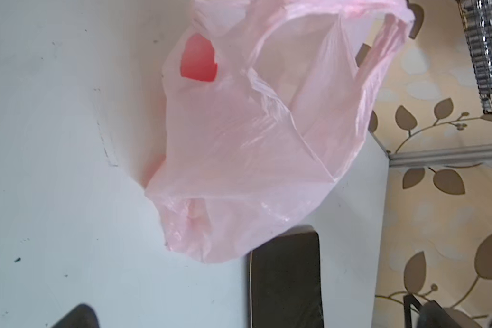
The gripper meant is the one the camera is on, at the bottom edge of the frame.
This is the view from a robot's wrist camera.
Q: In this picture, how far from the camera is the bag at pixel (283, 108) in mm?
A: 223
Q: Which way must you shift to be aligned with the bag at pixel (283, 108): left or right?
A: right
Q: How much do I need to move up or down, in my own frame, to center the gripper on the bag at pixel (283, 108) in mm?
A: up: 8
